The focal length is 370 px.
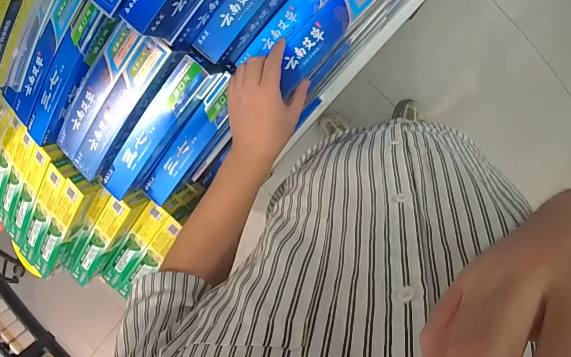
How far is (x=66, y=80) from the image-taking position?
395 millimetres

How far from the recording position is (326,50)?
413 mm

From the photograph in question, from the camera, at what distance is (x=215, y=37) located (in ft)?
1.343

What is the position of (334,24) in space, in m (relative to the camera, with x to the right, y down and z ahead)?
(0.057, -0.183, 0.402)

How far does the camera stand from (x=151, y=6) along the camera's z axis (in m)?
0.314

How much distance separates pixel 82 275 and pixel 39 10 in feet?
1.431

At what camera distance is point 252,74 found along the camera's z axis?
410 mm

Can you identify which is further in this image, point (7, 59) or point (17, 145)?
point (17, 145)

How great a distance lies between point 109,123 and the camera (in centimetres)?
42.1

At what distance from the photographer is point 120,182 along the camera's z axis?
0.464m

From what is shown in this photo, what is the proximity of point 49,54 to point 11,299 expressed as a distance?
102.86 inches

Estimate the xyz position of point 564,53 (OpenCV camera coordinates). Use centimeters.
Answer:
(110.4, -49.7, 106.6)

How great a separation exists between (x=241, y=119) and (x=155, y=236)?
0.264m

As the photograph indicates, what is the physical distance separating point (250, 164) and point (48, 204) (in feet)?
1.071

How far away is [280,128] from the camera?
0.424 metres

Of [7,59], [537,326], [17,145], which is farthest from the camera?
[17,145]

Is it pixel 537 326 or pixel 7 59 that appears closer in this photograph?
pixel 537 326

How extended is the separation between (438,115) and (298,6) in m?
0.994

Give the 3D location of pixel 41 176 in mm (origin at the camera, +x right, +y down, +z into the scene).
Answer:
(-362, -3, 451)

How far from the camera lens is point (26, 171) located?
0.457 meters

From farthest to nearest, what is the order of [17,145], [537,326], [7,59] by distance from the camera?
1. [17,145]
2. [7,59]
3. [537,326]

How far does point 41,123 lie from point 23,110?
0.045 meters
